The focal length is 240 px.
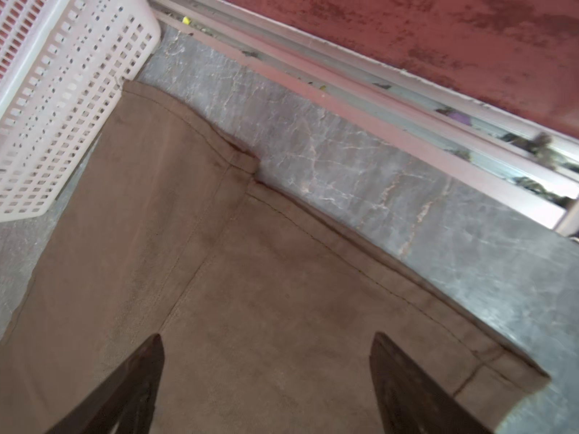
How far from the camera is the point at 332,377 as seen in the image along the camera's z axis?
0.185 m

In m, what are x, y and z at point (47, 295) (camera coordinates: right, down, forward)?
(-0.303, 0.093, 0.276)

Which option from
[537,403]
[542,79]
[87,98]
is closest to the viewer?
[537,403]

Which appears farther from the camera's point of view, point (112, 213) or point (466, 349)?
point (112, 213)

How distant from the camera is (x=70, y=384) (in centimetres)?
25.0

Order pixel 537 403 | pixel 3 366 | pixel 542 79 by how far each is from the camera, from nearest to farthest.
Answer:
pixel 537 403 < pixel 542 79 < pixel 3 366

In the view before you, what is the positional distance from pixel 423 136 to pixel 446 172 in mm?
38

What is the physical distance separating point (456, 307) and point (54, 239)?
1.404ft

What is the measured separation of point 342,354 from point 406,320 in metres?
0.050

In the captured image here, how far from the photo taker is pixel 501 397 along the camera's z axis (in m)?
0.162

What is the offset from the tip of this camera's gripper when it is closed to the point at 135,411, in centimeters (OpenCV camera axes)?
(-4.0, 1.2, -1.8)

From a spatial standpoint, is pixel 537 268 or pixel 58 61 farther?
pixel 58 61

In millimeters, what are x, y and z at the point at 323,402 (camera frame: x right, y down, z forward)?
(23, 126, 185)

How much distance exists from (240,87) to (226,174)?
0.083 m

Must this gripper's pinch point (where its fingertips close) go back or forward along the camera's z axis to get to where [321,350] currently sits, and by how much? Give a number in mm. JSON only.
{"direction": "forward", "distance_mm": 94}

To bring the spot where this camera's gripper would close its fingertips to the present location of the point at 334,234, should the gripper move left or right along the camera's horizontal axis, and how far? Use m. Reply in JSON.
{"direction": "right", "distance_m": 0.046}

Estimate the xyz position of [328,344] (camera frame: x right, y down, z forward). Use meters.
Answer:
(0.028, 0.089, 0.189)

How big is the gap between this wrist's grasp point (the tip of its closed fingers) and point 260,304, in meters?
0.113

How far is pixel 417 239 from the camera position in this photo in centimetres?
18.2

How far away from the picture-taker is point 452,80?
0.741ft

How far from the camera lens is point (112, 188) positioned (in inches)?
10.48

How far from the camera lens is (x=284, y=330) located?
19.8cm

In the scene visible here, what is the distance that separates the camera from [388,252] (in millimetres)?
186

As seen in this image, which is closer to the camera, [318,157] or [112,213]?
[318,157]

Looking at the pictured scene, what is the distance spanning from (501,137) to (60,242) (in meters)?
0.480

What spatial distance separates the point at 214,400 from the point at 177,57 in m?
0.329

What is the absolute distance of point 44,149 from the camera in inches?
9.18
